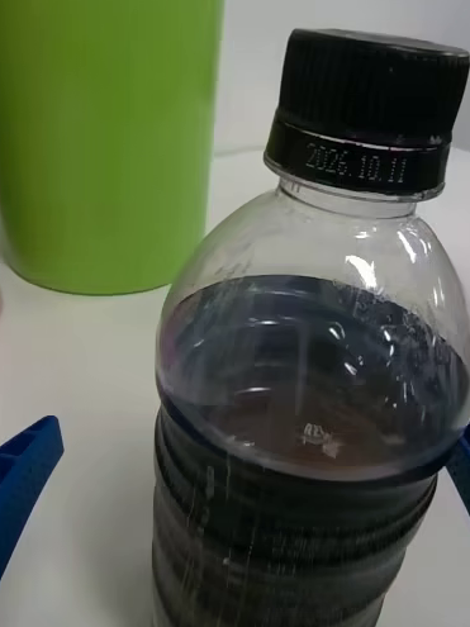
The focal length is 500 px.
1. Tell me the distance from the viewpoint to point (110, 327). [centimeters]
About 31.2cm.
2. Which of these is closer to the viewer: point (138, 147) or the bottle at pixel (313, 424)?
The bottle at pixel (313, 424).
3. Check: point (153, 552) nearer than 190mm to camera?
Yep.
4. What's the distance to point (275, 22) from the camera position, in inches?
About 22.6in.
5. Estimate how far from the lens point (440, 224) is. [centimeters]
About 49.3cm.
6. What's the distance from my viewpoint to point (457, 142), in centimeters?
About 108.8cm.
